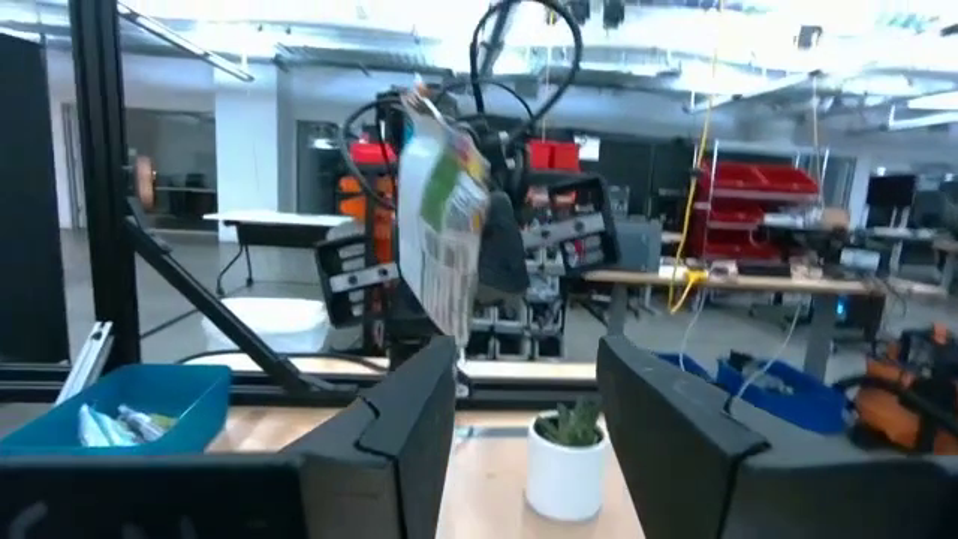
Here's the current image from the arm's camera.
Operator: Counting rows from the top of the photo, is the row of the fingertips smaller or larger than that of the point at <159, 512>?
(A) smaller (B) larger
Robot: A
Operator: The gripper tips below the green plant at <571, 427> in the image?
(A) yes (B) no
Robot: B
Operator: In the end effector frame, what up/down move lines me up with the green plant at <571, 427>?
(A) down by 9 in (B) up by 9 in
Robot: A
